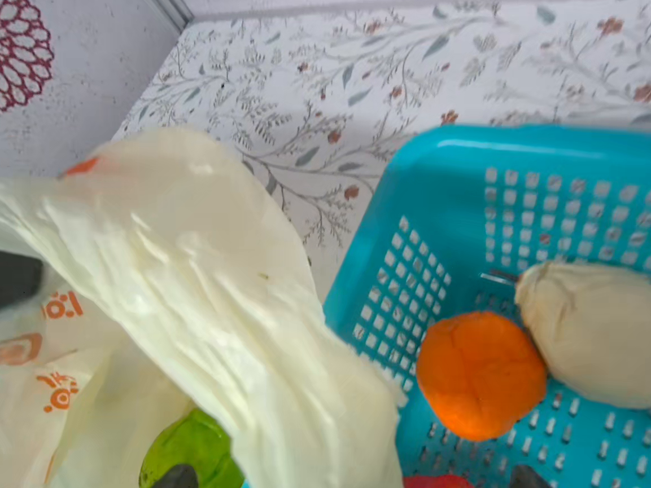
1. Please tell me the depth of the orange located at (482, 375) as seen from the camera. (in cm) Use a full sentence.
The orange located at (482, 375) has a depth from the camera of 20.1 cm.
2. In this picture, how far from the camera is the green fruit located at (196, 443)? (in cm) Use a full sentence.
The green fruit located at (196, 443) sits 24.7 cm from the camera.
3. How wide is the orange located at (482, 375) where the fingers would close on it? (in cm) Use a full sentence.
The orange located at (482, 375) is roughly 6.4 cm across.
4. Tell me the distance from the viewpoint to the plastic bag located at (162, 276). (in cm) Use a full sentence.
In this image, the depth of the plastic bag located at (162, 276) is roughly 11.2 cm.
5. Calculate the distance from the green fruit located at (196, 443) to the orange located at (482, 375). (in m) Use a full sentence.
Going straight from the green fruit located at (196, 443) to the orange located at (482, 375) covers 0.184 m.
